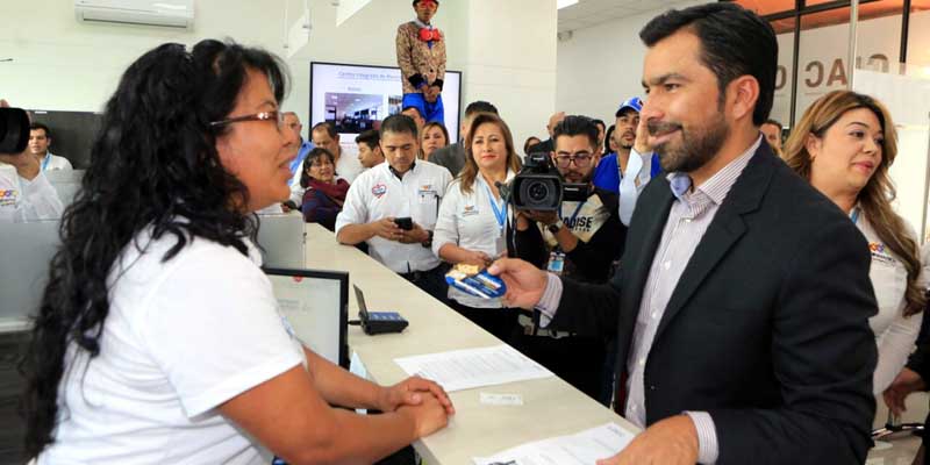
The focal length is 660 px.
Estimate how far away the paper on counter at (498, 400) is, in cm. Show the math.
Edges: (479, 398), (523, 400)
Physical size ≈ 10.5 cm
Size in the image = √((523 - 479)² + (400 - 398)²) = 44 px
Distance = focal length · physical size / size in the image = 660 · 10.5 / 44 = 157.5 cm
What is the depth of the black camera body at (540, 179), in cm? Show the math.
Edges: (525, 156), (582, 201)
Physical size ≈ 27.1 cm
Size in the image = √((582 - 525)² + (201 - 156)²) = 73 px
Distance = focal length · physical size / size in the image = 660 · 27.1 / 73 = 245.0 cm
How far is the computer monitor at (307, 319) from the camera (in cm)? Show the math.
Edges: (343, 271), (343, 367)
Physical size ≈ 28.1 cm
Size in the image = 367 - 271 = 96 px
Distance = focal length · physical size / size in the image = 660 · 28.1 / 96 = 193.2 cm
